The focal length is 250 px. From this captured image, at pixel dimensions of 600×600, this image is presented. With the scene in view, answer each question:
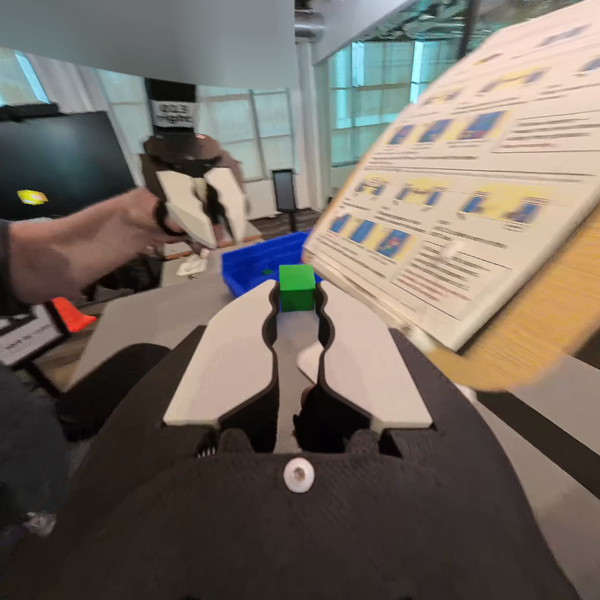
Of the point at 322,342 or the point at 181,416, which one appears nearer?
the point at 181,416

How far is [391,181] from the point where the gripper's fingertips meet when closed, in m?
0.260

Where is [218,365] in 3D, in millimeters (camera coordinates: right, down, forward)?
(-25, 20, 78)

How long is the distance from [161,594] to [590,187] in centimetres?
28.3

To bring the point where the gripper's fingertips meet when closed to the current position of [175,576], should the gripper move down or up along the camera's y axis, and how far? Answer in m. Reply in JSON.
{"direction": "down", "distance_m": 0.050}

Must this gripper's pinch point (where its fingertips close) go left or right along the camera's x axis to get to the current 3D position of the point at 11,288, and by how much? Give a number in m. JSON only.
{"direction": "left", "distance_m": 0.395}

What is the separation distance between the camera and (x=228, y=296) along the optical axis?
0.673 metres

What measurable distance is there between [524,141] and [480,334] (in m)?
0.176

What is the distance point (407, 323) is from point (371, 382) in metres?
0.158

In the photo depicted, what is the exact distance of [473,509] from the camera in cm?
4.5

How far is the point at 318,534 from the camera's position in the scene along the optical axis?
4.2 cm

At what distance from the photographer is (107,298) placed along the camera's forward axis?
2.812 m

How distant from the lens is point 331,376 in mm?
75

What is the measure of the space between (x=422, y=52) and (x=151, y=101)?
6763 millimetres

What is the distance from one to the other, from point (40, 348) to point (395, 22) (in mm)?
5624

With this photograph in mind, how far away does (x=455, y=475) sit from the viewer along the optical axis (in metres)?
0.053

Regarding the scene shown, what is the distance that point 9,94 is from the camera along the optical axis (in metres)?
3.289

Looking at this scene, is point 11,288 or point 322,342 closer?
point 322,342

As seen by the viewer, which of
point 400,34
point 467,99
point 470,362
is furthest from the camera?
point 400,34

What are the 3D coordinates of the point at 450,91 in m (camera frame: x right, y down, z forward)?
(0.195, -0.270, 0.326)

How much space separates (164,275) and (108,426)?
1.788 metres

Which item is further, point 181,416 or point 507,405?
point 507,405

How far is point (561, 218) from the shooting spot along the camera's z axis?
0.177 meters

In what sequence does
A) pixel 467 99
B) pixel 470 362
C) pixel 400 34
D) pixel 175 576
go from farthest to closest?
pixel 400 34
pixel 467 99
pixel 470 362
pixel 175 576

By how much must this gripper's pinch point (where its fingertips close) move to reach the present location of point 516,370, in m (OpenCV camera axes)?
(0.142, 0.054, 0.021)

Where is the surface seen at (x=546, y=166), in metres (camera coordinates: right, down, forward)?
(0.193, -0.105, 0.197)

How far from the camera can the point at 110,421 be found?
6.2 cm
